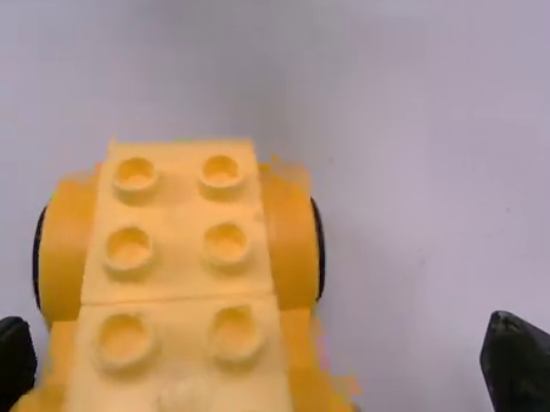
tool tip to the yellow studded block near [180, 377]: 29 mm.
